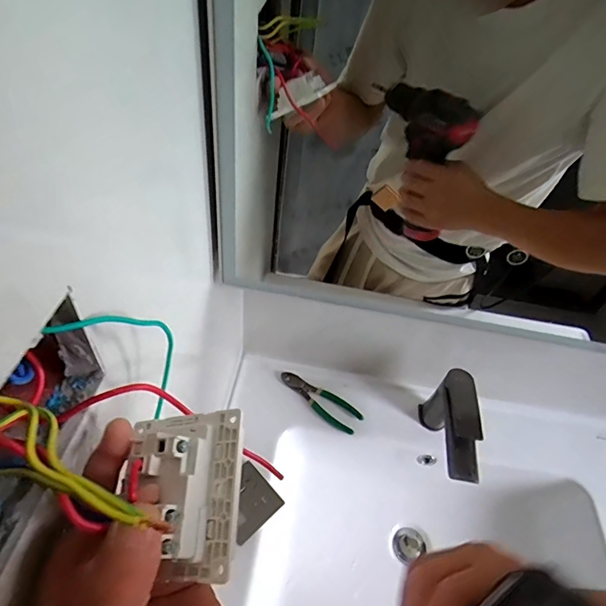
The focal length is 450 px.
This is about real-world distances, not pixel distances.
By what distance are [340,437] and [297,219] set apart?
1203 mm

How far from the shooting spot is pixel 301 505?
0.75m

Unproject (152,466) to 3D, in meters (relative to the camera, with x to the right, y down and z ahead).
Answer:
(-0.078, 0.084, 0.230)

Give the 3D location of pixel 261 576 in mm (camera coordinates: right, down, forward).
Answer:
(-64, 419, 684)

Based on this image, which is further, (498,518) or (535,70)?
(498,518)

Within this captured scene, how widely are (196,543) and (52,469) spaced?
83 millimetres

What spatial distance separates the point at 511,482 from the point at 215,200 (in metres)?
0.67

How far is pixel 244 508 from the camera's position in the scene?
2.095ft

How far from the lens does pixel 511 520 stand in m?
0.73

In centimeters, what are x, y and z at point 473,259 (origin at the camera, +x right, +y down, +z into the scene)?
(32.0, -8.2, 83.9)

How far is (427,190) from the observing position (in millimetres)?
633

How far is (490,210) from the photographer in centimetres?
64.7

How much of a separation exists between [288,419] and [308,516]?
15.9 cm

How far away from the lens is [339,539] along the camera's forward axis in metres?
0.74

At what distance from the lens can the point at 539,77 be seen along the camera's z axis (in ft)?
1.97

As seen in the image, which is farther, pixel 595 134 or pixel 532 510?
pixel 532 510

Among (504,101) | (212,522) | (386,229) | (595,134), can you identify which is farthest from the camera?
(386,229)

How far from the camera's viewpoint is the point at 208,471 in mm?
235

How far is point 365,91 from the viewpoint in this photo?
774 millimetres

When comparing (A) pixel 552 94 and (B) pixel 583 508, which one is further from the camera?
(B) pixel 583 508

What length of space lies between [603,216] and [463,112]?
0.24 meters

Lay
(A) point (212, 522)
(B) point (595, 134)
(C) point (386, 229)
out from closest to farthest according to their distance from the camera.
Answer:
1. (A) point (212, 522)
2. (B) point (595, 134)
3. (C) point (386, 229)

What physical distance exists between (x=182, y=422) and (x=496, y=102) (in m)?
0.71
